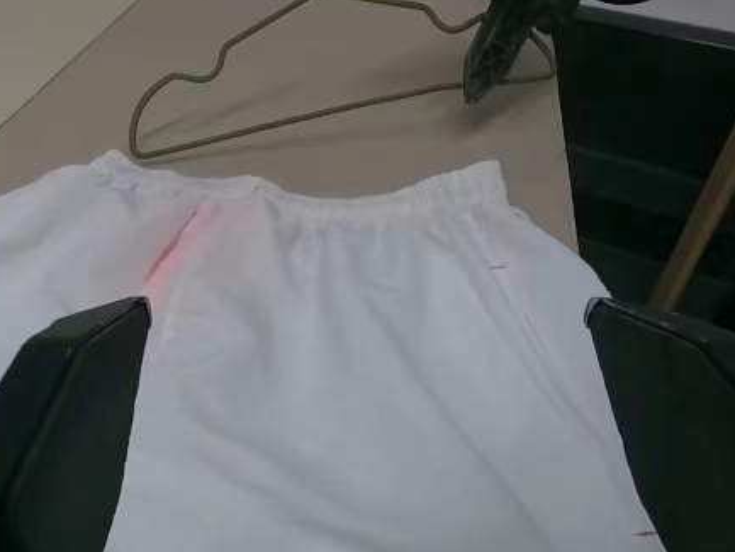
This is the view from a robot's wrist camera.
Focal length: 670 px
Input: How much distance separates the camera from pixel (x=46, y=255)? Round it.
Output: 35 cm.
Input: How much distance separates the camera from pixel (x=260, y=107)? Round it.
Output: 50 cm.
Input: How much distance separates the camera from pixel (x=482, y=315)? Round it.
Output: 34 cm.
